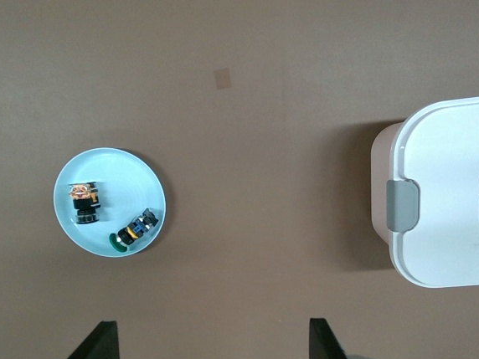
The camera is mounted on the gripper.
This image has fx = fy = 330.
1. How far forward, along the gripper's axis, is the white box located at (447, 192) from the tips of the jaws? Reply in plain English.
About 234 millimeters.
2. The white box located at (447, 192) - right of the hand or not?
yes
3. how much to nudge the hand left or right for the green cap located at (136, 229)
Reply in plain English.
Best guess: 152 millimeters left.
4. How much reach is still needed along the approach axis to get level with the round blue plate located at (116, 171)? Reply in plain English.
Roughly 381 millimeters ahead of the tips.
5. my fingertips and the orange switch located at (86, 203), less than 200 millimeters apart?
no
6. In this picture, the round blue plate located at (116, 171) is left of the gripper or right? Reply in plain English.
I'd say left.
7. Vertical offset of the round blue plate located at (116, 171) w.r.t. gripper axis, end-effector frame. Reply in plain English.
83 millimeters up.
